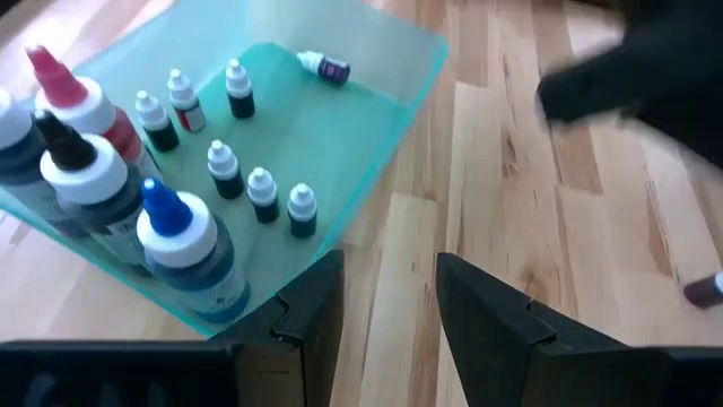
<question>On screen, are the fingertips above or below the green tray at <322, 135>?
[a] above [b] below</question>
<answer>b</answer>
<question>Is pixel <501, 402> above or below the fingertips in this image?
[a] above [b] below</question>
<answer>b</answer>
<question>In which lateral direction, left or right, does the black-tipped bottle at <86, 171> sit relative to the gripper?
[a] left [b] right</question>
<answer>a</answer>
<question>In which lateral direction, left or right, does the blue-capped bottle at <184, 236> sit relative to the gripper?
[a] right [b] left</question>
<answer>b</answer>
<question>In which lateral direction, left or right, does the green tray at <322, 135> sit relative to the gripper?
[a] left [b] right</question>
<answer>a</answer>
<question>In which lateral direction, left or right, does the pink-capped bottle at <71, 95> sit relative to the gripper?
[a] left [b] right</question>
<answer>a</answer>
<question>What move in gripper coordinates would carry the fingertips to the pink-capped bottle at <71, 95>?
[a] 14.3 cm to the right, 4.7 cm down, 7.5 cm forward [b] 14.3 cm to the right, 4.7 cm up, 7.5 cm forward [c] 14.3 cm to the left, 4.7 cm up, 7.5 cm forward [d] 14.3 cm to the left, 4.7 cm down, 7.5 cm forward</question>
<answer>c</answer>
